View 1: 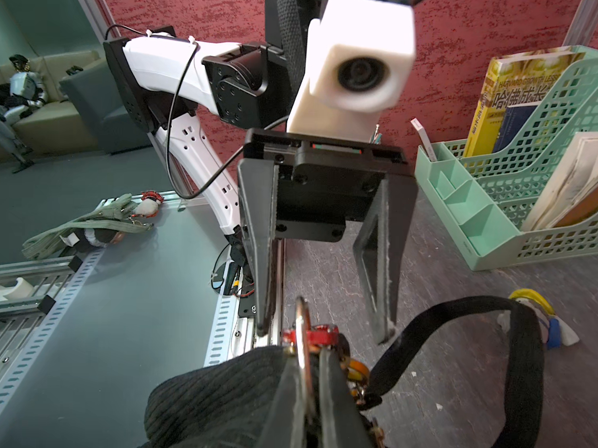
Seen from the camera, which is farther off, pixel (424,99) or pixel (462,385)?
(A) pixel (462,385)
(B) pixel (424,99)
B
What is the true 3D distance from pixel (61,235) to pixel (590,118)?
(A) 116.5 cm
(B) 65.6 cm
A
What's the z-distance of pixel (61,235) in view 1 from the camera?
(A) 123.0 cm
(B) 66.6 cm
B
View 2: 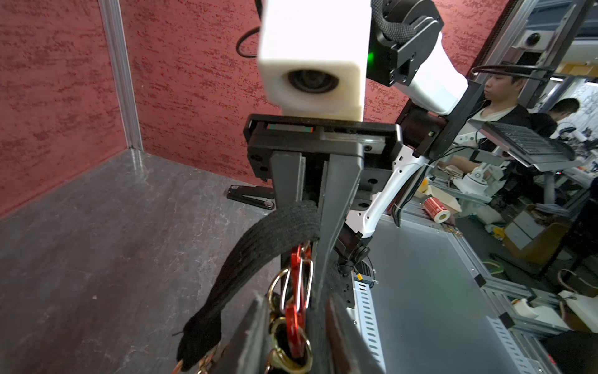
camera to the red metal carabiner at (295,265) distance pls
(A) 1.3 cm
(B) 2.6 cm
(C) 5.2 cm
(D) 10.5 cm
D
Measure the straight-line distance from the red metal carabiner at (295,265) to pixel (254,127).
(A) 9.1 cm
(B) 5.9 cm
A
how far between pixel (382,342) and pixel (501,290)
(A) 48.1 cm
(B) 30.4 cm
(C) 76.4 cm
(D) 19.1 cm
A
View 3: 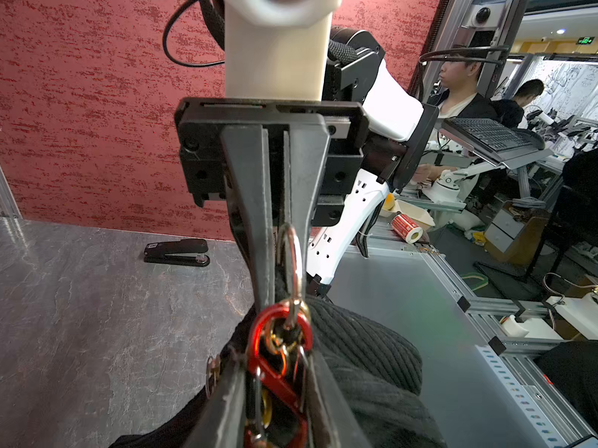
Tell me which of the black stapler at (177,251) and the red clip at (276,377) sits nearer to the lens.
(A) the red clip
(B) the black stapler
A
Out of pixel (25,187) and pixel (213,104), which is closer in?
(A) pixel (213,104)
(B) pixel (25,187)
A
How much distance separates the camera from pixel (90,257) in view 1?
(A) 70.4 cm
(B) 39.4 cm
A
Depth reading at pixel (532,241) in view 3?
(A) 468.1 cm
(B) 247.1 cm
B
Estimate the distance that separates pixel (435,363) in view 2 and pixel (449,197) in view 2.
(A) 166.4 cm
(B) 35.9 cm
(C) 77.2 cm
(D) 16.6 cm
C
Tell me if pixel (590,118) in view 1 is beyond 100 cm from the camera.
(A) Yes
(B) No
B
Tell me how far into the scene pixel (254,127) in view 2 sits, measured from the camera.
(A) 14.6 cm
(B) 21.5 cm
A
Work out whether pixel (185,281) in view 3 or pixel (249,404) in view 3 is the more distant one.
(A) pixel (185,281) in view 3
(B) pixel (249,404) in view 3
A
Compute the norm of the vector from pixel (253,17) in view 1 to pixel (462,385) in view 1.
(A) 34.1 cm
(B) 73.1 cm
B
